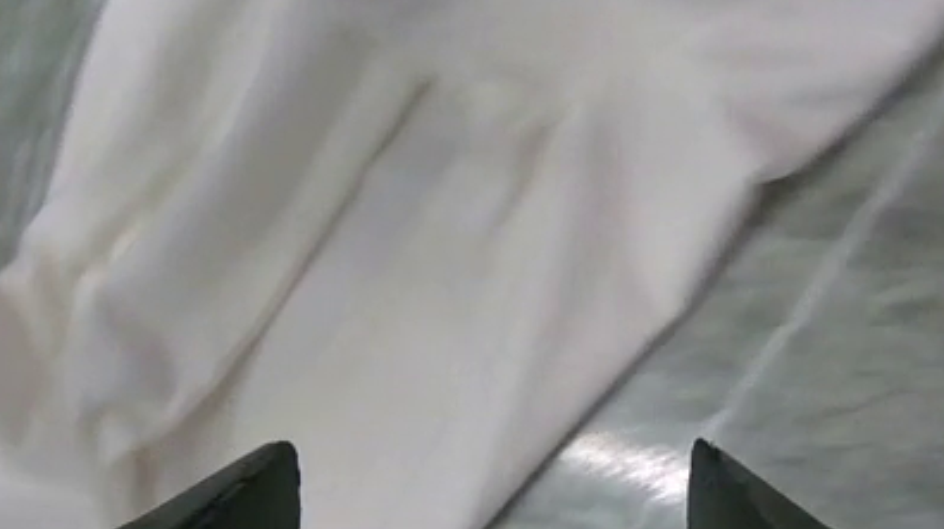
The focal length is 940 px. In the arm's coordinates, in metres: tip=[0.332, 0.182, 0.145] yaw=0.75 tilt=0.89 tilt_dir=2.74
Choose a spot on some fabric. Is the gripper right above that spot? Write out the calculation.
Fabric: at (415, 141)
Where the gripper would land: (719, 381)
Error right in the image ≈ -0.098 m
Error up in the image ≈ 0.072 m
Image right, in the arm's axes = (cos(yaw), sin(yaw)) = (cos(0.75), sin(0.75)) = (0.732, 0.682)
Image up, in the arm's axes = (-sin(yaw), cos(yaw)) = (-0.682, 0.732)
Move = error right · image right + error up · image up = -0.098 · (0.732, 0.682) + 0.072 · (-0.682, 0.732) = (-0.121, -0.014) m
Target = tip + move = (0.332, 0.182) + (-0.121, -0.014) = (0.211, 0.168) m
Length of the move = √((-0.121)² + (-0.014)²) = 0.122 m
Lined up (within 0.02 m)? 0.122 ≥ 0.02, so no
